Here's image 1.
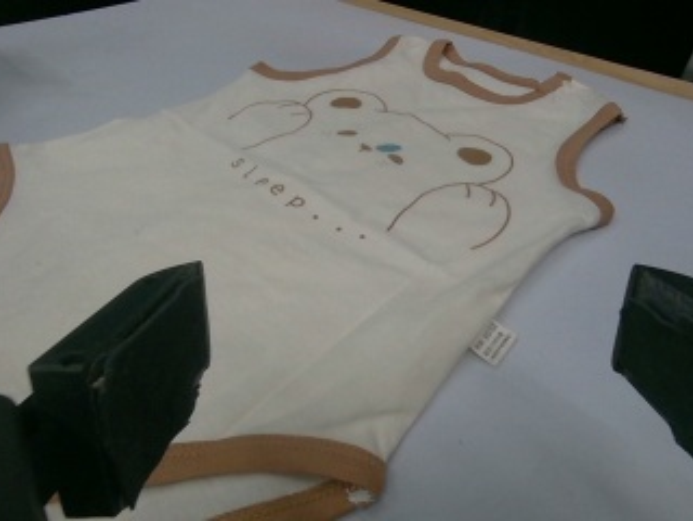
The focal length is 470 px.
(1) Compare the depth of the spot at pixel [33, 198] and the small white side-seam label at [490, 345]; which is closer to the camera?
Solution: The small white side-seam label at [490, 345] is nearer.
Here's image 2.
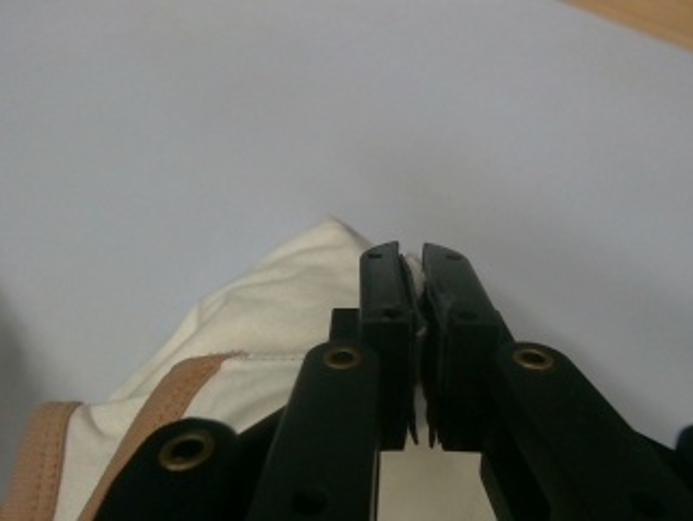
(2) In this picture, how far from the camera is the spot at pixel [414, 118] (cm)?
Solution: Estimated at 22 cm.
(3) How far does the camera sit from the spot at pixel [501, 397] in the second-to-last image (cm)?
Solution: Maybe 17 cm.
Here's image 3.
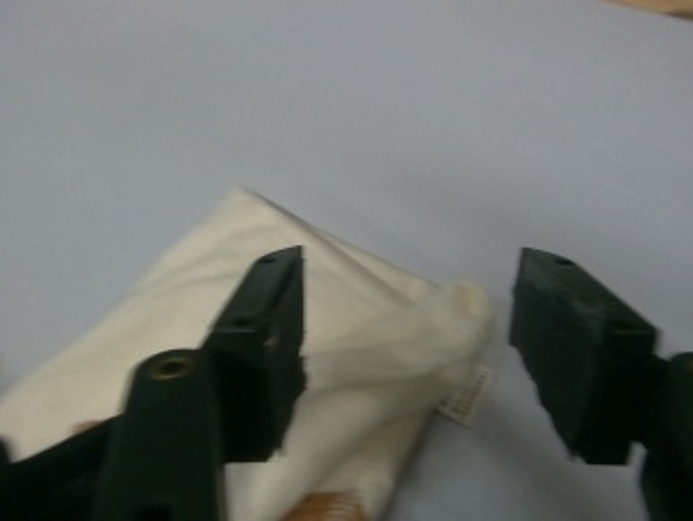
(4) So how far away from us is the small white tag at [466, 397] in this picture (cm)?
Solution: 14 cm, roughly.
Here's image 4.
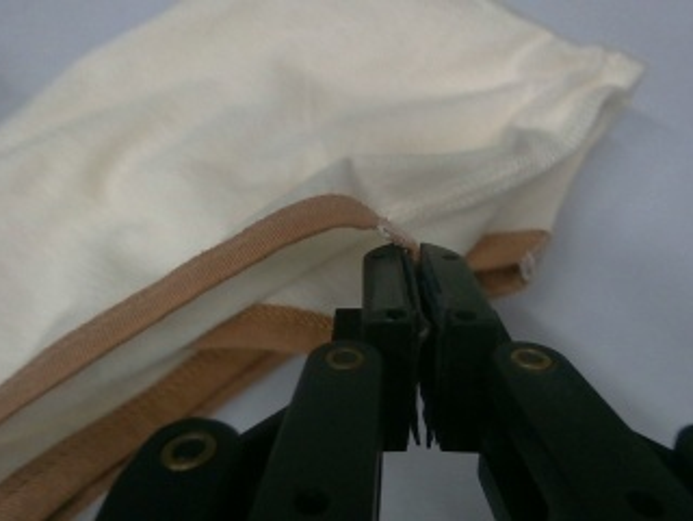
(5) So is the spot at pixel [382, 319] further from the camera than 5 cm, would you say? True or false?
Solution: True
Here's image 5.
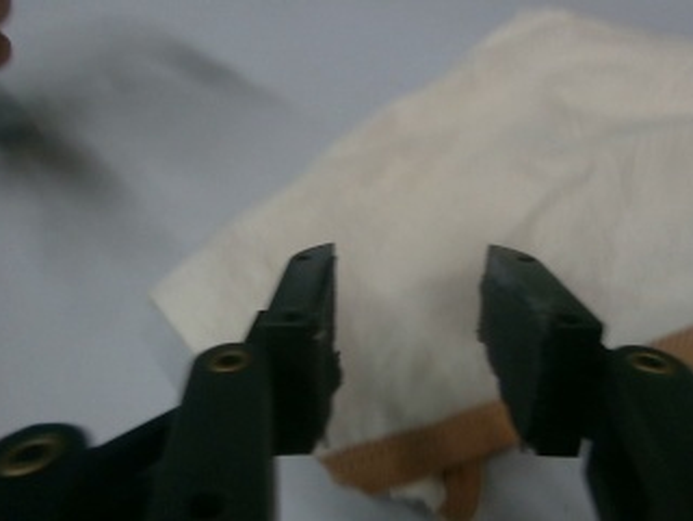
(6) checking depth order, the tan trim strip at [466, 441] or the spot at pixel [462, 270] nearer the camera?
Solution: The tan trim strip at [466, 441] is closer.
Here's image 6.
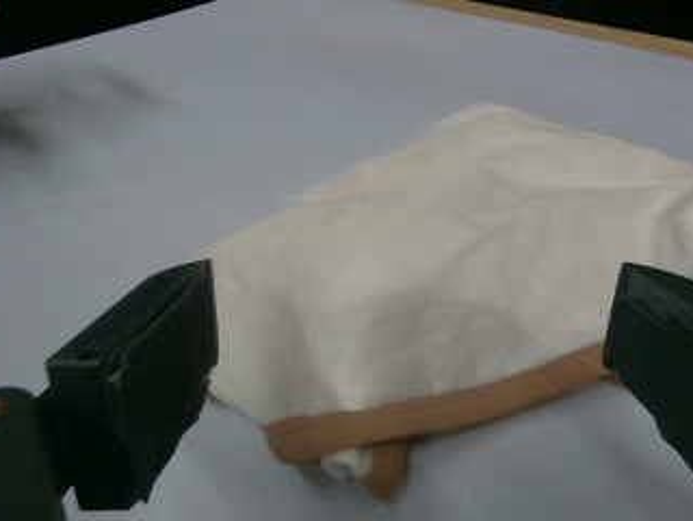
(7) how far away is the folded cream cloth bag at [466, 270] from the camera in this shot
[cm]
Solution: Maybe 18 cm.
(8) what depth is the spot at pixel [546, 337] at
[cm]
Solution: It's 17 cm away.
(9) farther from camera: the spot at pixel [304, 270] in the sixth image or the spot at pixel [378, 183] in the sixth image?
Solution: It's the spot at pixel [378, 183] in the sixth image.
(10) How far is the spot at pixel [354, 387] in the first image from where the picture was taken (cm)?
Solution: I'd say 17 cm.
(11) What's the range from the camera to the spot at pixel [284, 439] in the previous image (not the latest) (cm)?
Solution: About 8 cm from the camera.
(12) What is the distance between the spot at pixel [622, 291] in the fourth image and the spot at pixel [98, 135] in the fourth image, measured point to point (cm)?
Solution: Roughly 15 cm in a straight line.
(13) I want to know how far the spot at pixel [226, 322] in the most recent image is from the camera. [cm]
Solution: Estimated at 16 cm.
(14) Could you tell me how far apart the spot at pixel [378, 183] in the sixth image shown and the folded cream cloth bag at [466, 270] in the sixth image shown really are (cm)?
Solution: Just about 7 cm.
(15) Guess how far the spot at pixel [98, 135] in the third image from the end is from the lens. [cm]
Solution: 12 cm.
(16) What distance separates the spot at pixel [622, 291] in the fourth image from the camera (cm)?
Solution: About 13 cm from the camera.
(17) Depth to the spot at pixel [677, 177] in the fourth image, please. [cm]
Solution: About 14 cm.
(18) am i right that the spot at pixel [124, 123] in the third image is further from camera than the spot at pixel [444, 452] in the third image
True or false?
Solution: True
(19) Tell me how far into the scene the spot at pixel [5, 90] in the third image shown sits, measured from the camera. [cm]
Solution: Looks like 30 cm.
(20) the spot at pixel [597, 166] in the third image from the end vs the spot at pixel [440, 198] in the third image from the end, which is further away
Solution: The spot at pixel [597, 166] in the third image from the end is deeper.
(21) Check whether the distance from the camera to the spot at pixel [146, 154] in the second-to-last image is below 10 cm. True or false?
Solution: False
